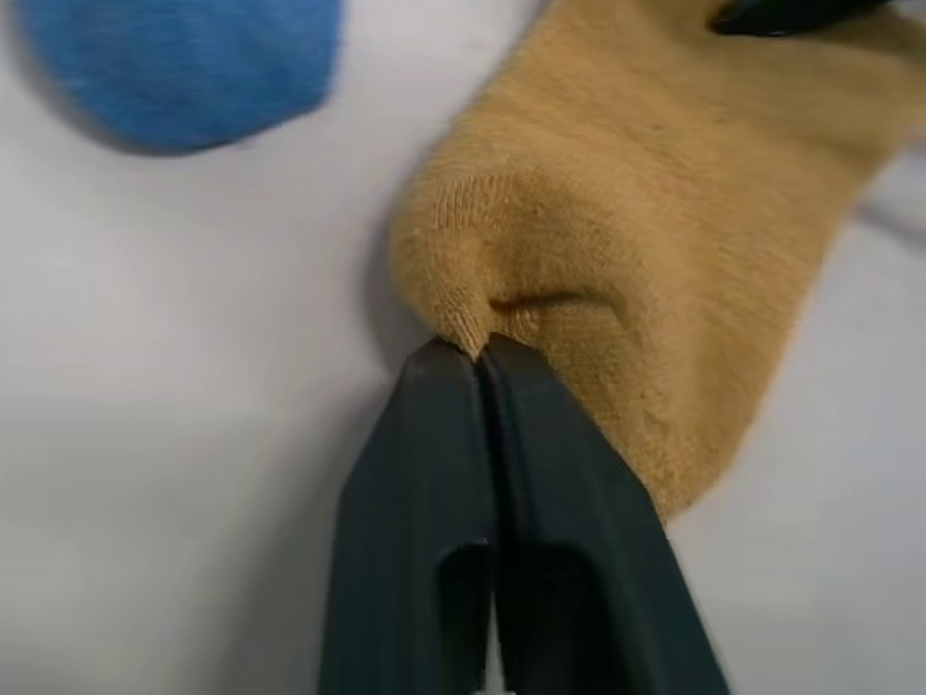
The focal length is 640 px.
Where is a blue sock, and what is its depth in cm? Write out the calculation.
Pixel: (186, 29)
Edge pixels: (26, 34), (337, 34)
Span in the image = 337 - 26 = 311 px
True span ≈ 6.2 cm
Depth = focal length * true span / span in the image = 640 * 6.2 / 311 = 12.8 cm
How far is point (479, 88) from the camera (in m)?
0.14
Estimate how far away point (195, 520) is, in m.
0.09
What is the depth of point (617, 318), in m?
0.10
